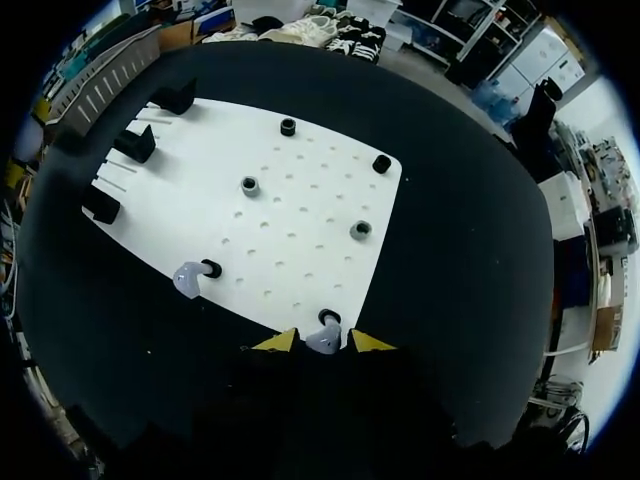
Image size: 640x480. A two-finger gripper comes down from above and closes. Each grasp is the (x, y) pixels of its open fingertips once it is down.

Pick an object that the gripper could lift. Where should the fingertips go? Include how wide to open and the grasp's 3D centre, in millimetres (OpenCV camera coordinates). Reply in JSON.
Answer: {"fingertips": [[190, 315], [220, 238]], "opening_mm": 54, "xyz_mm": [-75, 16, 115]}

